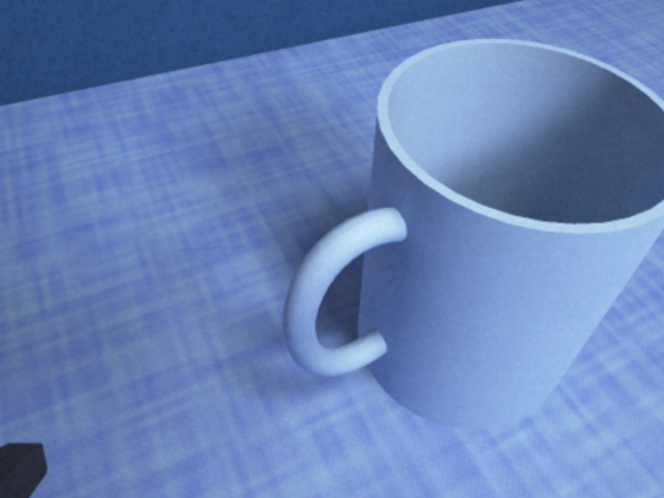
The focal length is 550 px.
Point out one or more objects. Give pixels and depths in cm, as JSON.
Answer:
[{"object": "mug", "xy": [472, 268], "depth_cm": 14.2}]

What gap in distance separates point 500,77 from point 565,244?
0.286 ft

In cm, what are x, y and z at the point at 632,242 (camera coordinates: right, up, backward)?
(7.5, 0.2, -13.1)

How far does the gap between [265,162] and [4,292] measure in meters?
0.139

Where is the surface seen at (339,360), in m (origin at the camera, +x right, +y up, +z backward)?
(0.003, -0.039, -0.191)

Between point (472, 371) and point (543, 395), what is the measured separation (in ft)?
0.145

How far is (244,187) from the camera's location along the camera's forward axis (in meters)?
0.296

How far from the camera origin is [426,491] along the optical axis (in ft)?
0.642

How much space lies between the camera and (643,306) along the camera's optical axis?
24.8cm

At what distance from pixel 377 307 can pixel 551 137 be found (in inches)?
3.60

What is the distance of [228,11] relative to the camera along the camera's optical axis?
624 millimetres

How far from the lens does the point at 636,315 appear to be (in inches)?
9.64

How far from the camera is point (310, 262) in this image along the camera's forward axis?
0.481 feet

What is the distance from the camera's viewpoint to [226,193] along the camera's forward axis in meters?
0.293

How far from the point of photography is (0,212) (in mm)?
282
